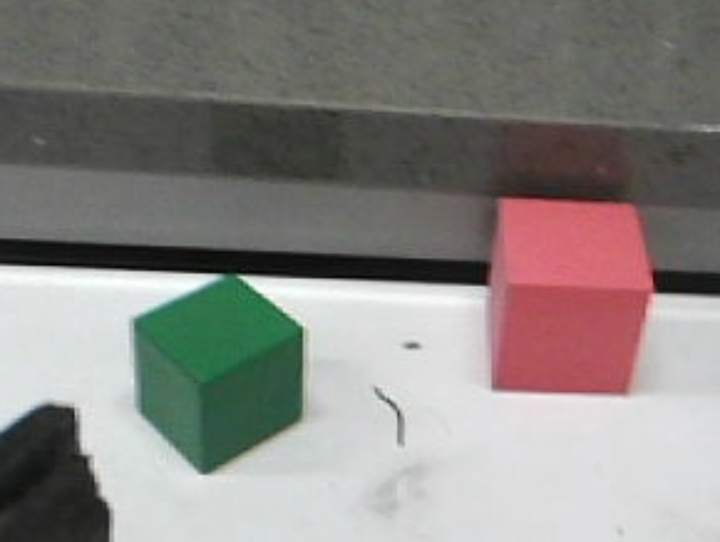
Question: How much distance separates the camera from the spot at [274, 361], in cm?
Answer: 46.5 centimetres

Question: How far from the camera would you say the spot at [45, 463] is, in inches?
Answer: 4.0 inches

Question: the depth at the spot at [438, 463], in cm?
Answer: 48.1 centimetres

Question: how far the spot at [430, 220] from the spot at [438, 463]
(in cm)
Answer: 12.0 centimetres

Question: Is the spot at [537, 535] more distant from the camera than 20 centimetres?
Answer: yes

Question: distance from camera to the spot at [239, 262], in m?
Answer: 0.571 metres

